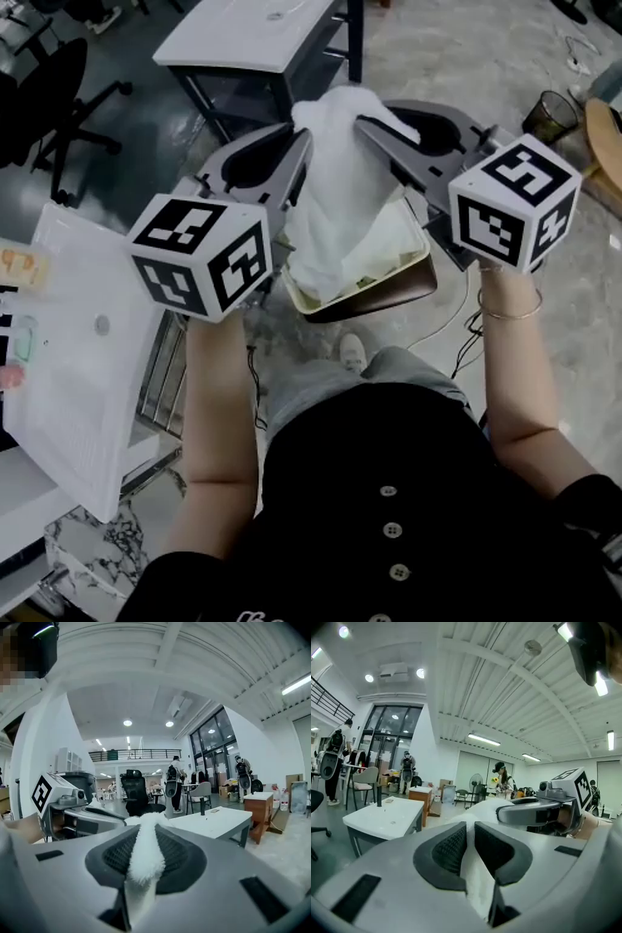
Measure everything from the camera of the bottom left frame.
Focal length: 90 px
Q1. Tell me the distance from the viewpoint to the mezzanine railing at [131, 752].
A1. Around 624 cm.

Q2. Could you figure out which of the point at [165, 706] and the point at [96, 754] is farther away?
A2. It's the point at [96, 754].

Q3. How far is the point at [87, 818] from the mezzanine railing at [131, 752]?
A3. roughly 660 cm

